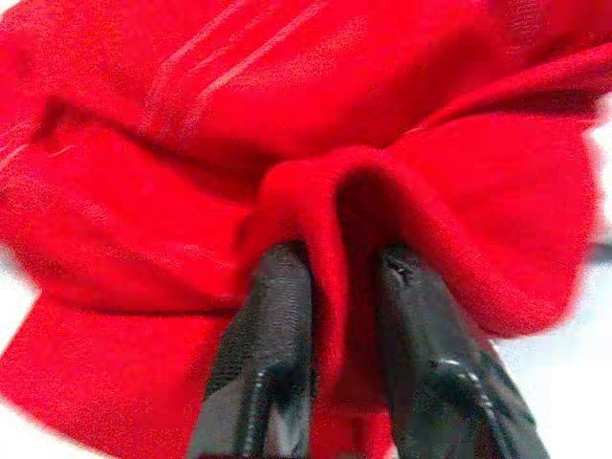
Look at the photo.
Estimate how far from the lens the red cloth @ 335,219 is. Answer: approx. 7.5 centimetres
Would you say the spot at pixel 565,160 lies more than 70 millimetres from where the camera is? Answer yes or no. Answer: yes
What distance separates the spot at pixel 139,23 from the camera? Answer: approx. 11.1 centimetres
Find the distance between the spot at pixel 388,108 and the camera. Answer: approx. 10.6 centimetres
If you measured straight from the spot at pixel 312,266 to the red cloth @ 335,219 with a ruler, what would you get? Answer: approx. 1.0 centimetres
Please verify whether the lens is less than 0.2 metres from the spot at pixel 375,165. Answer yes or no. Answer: yes
